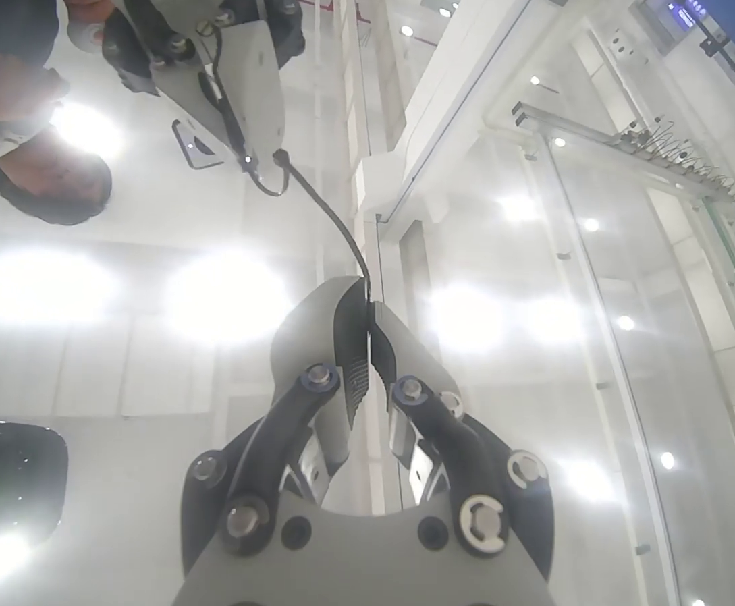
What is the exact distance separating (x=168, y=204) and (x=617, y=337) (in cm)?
629.4

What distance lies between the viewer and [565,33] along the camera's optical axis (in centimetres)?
338.6

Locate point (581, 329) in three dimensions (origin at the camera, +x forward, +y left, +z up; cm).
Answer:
(385.7, -261.4, -32.5)

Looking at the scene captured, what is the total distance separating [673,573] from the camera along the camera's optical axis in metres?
2.720

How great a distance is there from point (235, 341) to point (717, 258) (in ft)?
22.436

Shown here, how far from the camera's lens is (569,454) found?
3.540 metres

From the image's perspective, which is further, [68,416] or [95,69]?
[95,69]

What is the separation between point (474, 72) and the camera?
3.878 meters

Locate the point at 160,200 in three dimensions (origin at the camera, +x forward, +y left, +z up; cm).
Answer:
(475.5, 307.4, 153.1)

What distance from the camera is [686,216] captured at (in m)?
4.515

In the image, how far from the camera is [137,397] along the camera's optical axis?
3.513 meters

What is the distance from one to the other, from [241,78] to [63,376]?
4.792 m

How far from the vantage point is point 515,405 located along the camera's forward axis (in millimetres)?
3956

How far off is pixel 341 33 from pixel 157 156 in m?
4.397

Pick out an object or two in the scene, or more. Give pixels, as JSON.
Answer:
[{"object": "black zip tie", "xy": [329, 211]}]

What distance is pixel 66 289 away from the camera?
3843 millimetres

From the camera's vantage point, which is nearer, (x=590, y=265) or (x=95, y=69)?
(x=590, y=265)

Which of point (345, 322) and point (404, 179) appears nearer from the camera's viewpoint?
point (345, 322)
